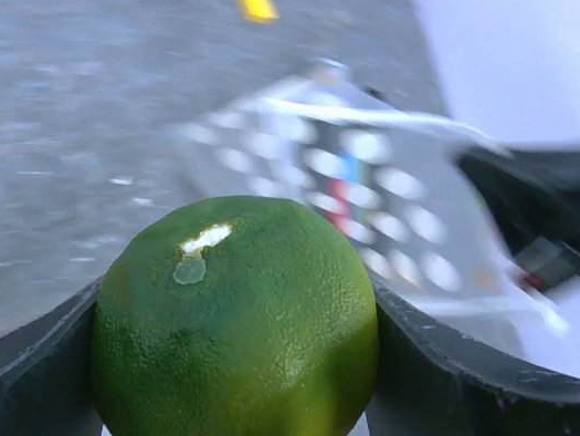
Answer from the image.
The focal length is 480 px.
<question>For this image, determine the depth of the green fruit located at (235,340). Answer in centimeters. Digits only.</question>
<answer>9.3</answer>
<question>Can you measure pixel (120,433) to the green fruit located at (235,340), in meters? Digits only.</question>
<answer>0.033</answer>
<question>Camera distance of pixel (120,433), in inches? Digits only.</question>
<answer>3.8</answer>
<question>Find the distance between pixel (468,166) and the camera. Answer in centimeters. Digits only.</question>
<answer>30.8</answer>
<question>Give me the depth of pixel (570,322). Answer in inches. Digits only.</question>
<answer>29.5</answer>
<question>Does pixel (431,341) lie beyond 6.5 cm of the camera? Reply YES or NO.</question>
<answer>YES.</answer>
